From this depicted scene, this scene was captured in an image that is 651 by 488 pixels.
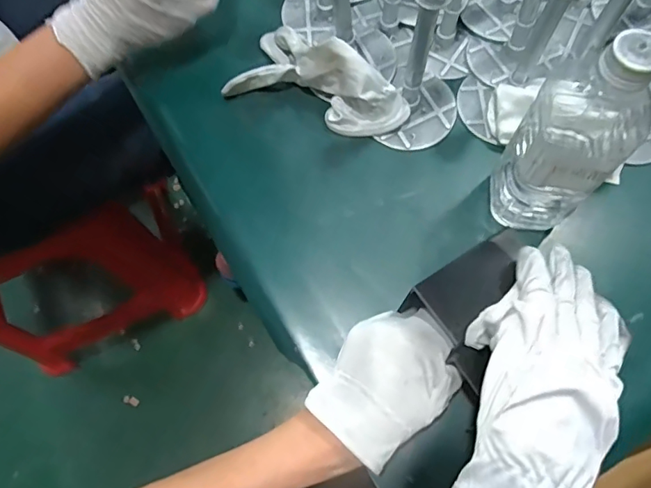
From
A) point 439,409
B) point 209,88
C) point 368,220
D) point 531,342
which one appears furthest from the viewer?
point 209,88

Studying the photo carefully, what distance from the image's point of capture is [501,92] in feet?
1.52

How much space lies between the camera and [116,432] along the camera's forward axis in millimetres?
1185

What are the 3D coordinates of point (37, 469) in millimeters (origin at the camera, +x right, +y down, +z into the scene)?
(-639, 502, 1121)

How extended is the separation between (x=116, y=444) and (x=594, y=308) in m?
1.15

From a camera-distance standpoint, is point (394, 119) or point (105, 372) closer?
point (394, 119)

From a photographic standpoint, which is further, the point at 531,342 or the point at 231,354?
the point at 231,354

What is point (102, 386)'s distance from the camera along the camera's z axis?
1163 millimetres

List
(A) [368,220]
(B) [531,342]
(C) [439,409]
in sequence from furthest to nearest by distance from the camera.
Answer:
(A) [368,220] > (C) [439,409] > (B) [531,342]

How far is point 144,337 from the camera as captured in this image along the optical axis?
3.851ft

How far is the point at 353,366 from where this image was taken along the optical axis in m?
0.38

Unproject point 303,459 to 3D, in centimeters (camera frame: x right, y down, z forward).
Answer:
(-1.5, 15.0, 35.1)

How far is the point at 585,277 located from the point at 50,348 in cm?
109.2

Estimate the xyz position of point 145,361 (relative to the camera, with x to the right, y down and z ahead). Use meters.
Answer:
(-0.423, 0.275, 1.182)

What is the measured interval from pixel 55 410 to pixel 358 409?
40.81 inches

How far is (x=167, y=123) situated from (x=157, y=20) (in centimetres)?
9.5

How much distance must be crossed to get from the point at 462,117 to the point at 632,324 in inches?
9.43

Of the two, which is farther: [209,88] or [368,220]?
[209,88]

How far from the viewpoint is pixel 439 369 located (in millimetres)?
362

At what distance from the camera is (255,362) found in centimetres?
119.5

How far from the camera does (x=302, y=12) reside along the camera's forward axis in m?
0.55

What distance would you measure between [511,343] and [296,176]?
250 mm

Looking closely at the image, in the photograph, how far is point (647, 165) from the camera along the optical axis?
0.48m
